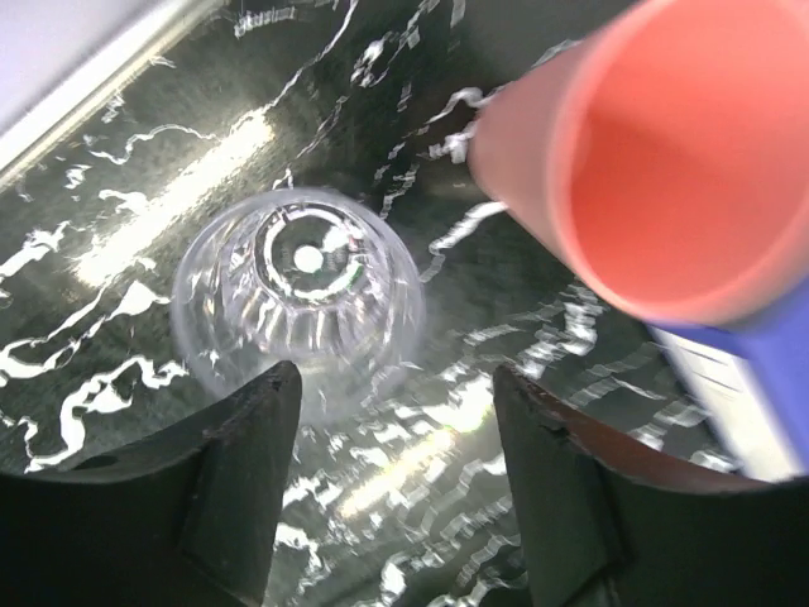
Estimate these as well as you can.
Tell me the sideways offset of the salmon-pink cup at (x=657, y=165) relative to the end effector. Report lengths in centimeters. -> I'd say 9.6 centimeters to the right.
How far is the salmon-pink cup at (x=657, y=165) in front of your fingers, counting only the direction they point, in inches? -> Around 3.1 inches to go.
